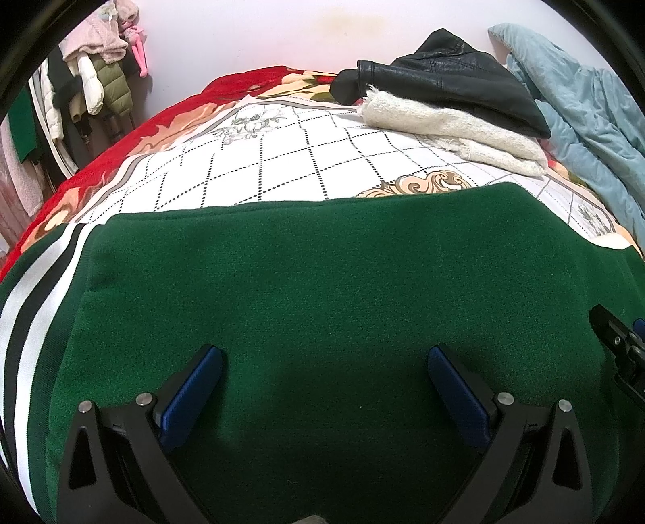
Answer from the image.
> the bed at (282, 153) further from lens than the green garment at (323, 282)
A: Yes
B: No
A
> Please tell me the depth of the surface at (146, 295) as seen from the camera.
A: 6.6 cm
B: 10.9 cm
B
> Checking: how far is the green garment at (323, 282) from the bed at (282, 153)?
A: 37.4 cm
B: 26.0 cm
A
> Which one's nearer, the surface at (232, 248) or the surface at (373, 438)?
A: the surface at (373, 438)
B: the surface at (232, 248)
A
> Depth to the surface at (207, 146), please.
A: 89.0 cm
B: 44.6 cm
C: 22.3 cm
B
> Where along the depth axis is the surface at (402, 290), counting from the camera?
A: 7.0 cm
B: 11.4 cm
B
> What's the camera's distance to the surface at (348, 407)?
A: 13.7 cm
B: 8.7 cm
B
> Under 20 cm from the camera, the surface at (373, 258)?
A: No
B: Yes
B
